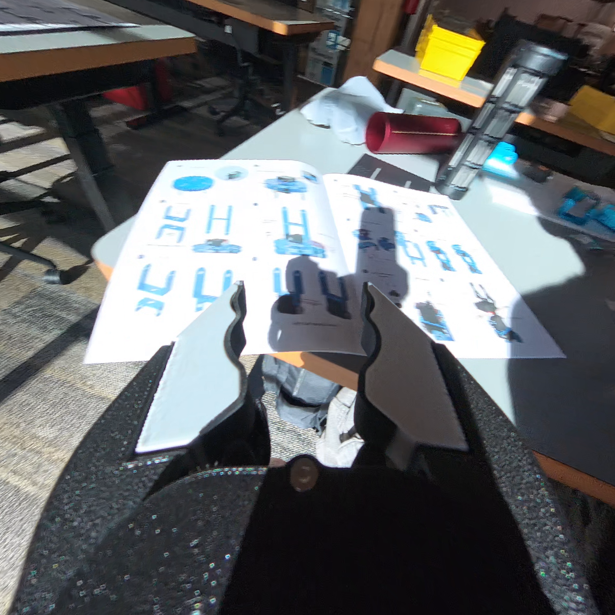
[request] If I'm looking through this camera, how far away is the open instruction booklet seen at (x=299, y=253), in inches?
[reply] 10.4
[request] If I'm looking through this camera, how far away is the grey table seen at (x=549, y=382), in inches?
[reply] 9.4
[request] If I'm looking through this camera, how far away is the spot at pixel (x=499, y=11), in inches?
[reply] 189.6
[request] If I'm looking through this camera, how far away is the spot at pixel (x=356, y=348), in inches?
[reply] 8.3
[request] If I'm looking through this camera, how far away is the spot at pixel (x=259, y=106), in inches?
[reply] 93.4
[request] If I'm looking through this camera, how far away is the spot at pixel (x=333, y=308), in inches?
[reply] 9.0
